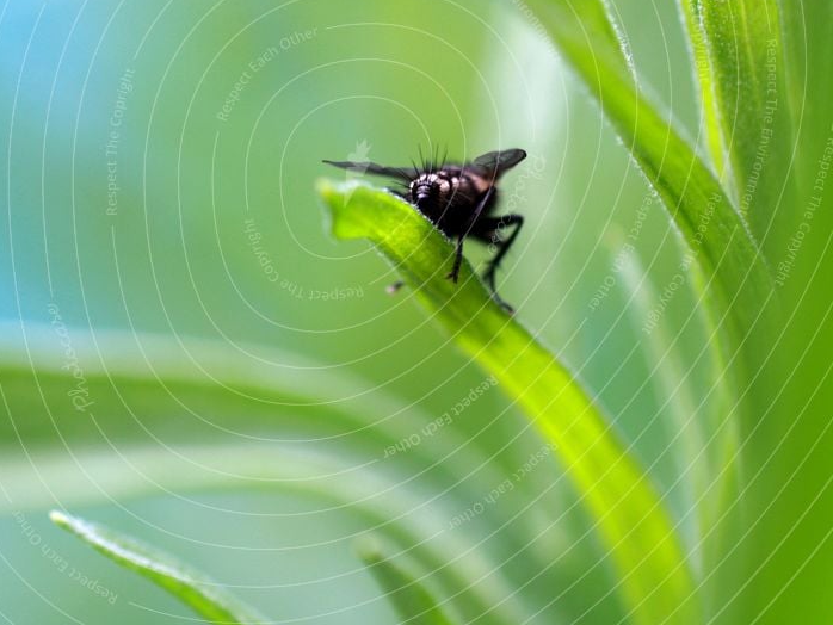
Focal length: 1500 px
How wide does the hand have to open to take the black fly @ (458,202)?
0.5 inches

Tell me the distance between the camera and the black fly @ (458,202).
3.4 inches

